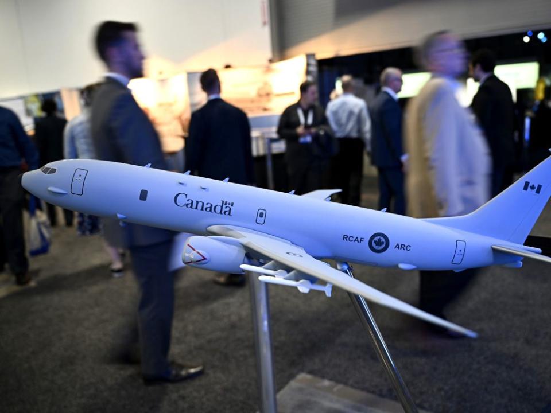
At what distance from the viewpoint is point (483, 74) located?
10.7 feet

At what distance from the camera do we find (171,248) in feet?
6.95

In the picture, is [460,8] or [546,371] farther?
[460,8]

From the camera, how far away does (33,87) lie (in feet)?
31.4

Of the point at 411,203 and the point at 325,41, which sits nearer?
the point at 411,203

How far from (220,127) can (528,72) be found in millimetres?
3588

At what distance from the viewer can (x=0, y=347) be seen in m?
3.08

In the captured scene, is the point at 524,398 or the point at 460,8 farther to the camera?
the point at 460,8

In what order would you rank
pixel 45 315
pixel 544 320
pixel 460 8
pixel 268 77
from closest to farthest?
pixel 544 320, pixel 45 315, pixel 460 8, pixel 268 77

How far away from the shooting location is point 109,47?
174cm

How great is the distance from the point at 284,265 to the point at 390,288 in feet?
9.06

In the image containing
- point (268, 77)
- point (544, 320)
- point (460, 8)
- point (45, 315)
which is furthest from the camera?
point (268, 77)

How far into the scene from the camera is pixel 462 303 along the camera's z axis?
3.29m

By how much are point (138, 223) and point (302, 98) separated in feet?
11.3

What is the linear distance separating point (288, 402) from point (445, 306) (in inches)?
44.3

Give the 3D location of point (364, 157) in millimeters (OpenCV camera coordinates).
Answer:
(1065, -589, 5152)

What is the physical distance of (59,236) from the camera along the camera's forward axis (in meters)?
5.91

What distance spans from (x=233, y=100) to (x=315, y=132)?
2.98 meters

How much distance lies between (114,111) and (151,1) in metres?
7.25

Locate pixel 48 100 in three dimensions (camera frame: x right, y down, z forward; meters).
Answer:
(-1.77, -0.83, 3.35)

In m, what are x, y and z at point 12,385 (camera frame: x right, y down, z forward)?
(-1.60, 1.09, 2.62)

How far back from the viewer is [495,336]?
111 inches

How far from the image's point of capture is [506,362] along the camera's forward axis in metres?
2.56
